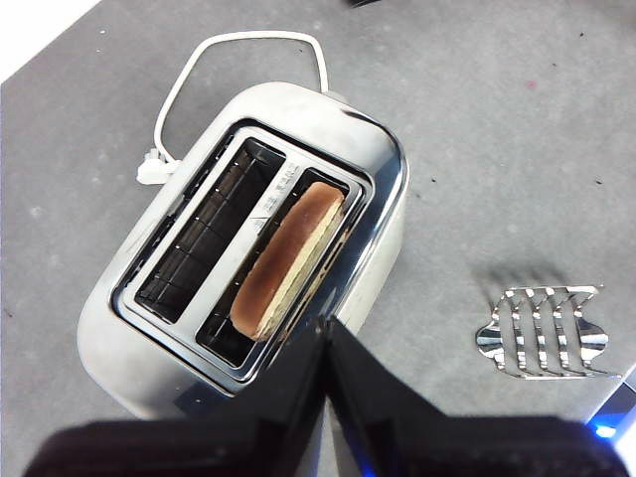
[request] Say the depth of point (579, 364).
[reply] About 42.2 centimeters from the camera.
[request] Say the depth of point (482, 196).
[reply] About 48.4 centimeters from the camera.
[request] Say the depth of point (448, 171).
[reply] About 49.6 centimeters from the camera.
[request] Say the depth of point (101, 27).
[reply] About 62.2 centimeters from the camera.
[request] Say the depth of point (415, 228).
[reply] About 48.2 centimeters from the camera.
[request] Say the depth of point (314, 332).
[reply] About 11.6 centimeters from the camera.
